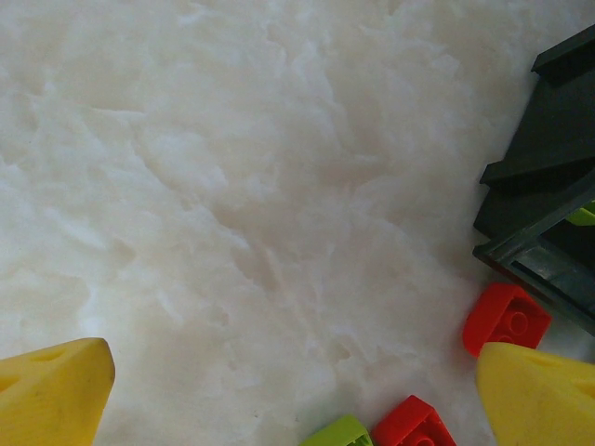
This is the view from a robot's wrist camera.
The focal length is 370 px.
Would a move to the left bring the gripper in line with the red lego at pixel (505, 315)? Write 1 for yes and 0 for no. 0
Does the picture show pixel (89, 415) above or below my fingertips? below
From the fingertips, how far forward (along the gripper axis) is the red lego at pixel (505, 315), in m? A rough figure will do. 0.09 m
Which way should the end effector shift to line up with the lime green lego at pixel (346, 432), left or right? right
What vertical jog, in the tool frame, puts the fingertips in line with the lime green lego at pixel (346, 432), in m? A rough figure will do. down: 0.10 m
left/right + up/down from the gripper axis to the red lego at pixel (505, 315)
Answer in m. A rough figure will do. right: 0.12 m; down: 0.06 m
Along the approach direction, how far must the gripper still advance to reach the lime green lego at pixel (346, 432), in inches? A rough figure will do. 2 in
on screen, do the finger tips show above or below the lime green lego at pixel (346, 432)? above
